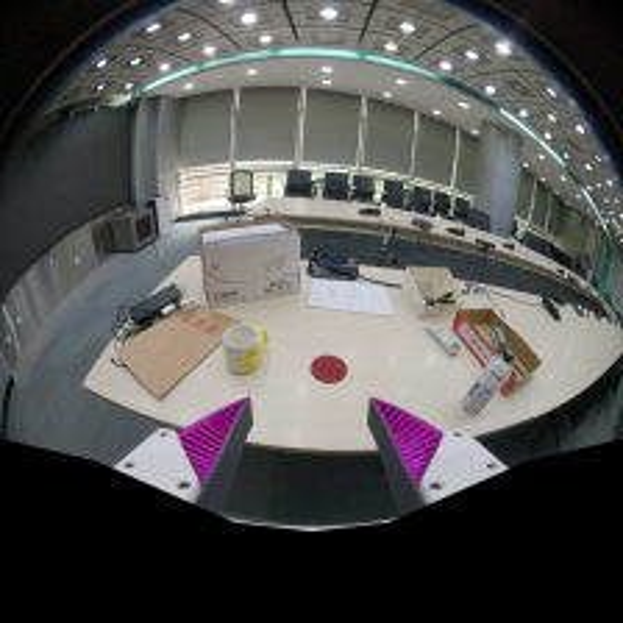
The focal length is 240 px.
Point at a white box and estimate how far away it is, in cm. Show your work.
Location: (248, 265)
Endpoints: (204, 268), (299, 258)
Size in the image = √((299 - 204)² + (268 - 258)²) = 96 px
Real size ≈ 30.1 cm
Distance = focal length × real size / size in the image = 240 × 30.1 / 96 = 75.2 cm
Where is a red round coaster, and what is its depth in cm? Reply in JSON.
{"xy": [329, 368], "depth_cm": 59.1}
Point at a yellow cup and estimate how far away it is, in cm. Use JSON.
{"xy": [248, 349], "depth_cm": 51.5}
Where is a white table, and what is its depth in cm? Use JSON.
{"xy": [349, 410], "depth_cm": 49.2}
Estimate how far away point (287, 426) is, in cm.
45.0
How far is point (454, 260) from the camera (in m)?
3.04
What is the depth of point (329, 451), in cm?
41.7
